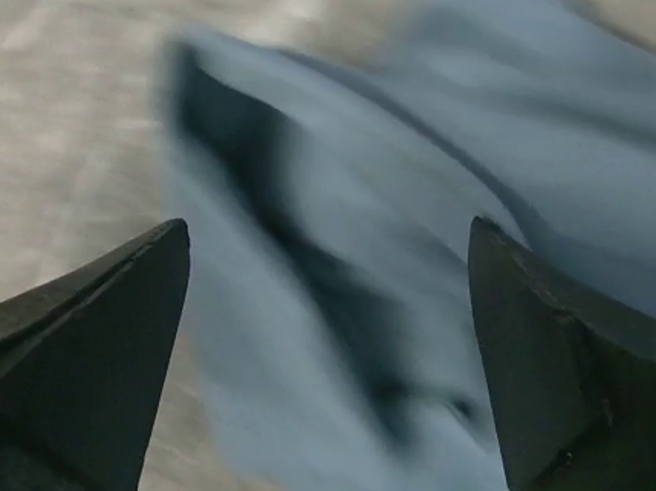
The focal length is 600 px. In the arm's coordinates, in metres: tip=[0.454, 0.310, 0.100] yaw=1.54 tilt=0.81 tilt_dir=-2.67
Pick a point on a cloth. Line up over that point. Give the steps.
Cloth: at (329, 187)
Going straight down, the gripper lands at: (431, 177)
Offset right in the picture ≈ -0.032 m
Offset up in the picture ≈ -0.004 m
Picture right, in the arm's axes = (cos(yaw), sin(yaw)) = (cos(1.54), sin(1.54)) = (0.031, 1.000)
Picture up, in the arm's axes = (-sin(yaw), cos(yaw)) = (-1.000, 0.031)
Move = offset right × picture right + offset up × picture up = -0.032 × (0.031, 1.000) + (-0.004) × (-1.000, 0.031) = (0.003, -0.032) m
Goal = tip + move = (0.454, 0.310) + (0.003, -0.032) = (0.457, 0.278) m
Distance to move = √(0.003² + (-0.032)²) = 0.032 m
Lined up to begin with (within 0.02 m)? 0.032 ≥ 0.02, so no
